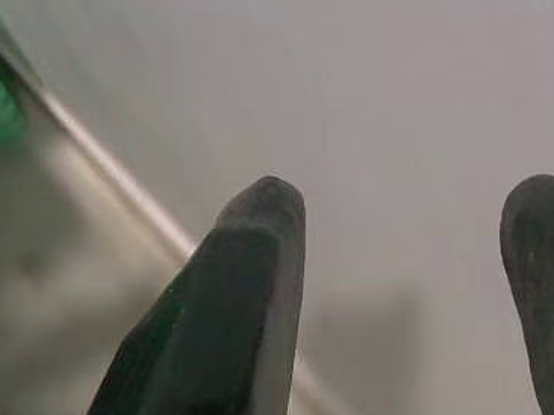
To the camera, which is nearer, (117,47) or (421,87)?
(421,87)

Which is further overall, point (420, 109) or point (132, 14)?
point (132, 14)

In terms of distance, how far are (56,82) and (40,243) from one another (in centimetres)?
34.0

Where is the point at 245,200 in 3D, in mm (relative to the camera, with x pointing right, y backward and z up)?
(-4, -93, 1)

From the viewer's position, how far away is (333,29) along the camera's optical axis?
0.24 metres

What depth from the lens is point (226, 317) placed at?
0.07 metres

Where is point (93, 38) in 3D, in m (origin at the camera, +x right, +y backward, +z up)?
(-0.154, -0.535, 0.144)

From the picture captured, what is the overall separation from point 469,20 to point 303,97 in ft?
0.42

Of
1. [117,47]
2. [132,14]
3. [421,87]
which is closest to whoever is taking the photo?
[421,87]

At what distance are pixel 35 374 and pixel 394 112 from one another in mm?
794

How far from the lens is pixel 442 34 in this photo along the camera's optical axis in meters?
0.19

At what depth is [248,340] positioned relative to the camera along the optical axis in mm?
63

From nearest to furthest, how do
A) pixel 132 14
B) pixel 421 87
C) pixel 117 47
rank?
pixel 421 87, pixel 132 14, pixel 117 47

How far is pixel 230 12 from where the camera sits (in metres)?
0.30

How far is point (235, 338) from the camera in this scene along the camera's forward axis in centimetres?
6.3

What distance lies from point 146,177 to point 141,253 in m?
0.26

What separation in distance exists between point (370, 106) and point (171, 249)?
68.4 cm

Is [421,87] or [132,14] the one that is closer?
[421,87]

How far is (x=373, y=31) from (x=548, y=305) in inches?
6.30

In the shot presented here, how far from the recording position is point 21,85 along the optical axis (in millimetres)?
1042

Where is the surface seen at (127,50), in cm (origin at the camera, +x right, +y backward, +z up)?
(-11.4, -48.6, 12.2)

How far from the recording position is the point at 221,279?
6.9 centimetres

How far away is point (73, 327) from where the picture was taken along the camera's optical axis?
0.91m
